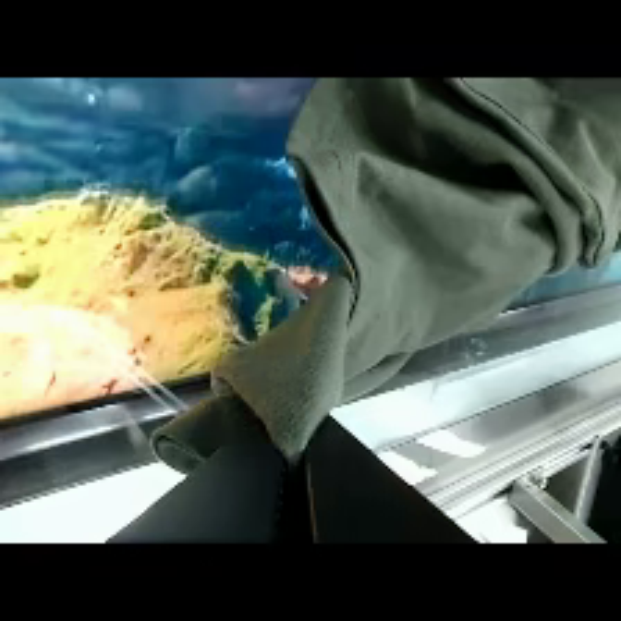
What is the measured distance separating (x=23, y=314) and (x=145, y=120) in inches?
3.19

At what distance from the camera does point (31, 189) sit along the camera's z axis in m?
0.221

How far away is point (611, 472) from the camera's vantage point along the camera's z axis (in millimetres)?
602

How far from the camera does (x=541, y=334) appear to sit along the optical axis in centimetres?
46.8

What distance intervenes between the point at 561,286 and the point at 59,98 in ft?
1.196

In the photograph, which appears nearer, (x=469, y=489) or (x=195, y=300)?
(x=195, y=300)

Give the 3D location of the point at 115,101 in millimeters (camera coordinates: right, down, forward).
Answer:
(-60, -76, 228)

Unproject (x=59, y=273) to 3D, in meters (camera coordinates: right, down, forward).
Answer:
(-0.082, -0.017, 0.237)

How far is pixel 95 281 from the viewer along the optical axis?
246 mm

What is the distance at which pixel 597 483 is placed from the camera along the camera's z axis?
0.597 m

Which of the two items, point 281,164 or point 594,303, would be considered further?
point 594,303

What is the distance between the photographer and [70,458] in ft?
0.864

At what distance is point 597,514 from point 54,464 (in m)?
0.533

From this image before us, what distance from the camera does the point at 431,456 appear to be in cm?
42.5

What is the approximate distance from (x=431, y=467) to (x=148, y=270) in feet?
0.825

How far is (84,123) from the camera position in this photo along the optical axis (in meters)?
0.224

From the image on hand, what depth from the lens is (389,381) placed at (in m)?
0.378

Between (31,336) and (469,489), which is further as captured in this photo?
(469,489)

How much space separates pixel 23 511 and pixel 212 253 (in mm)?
124

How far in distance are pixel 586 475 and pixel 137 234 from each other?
1.580 ft

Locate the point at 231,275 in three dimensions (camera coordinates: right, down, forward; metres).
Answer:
(-0.025, -0.020, 0.286)
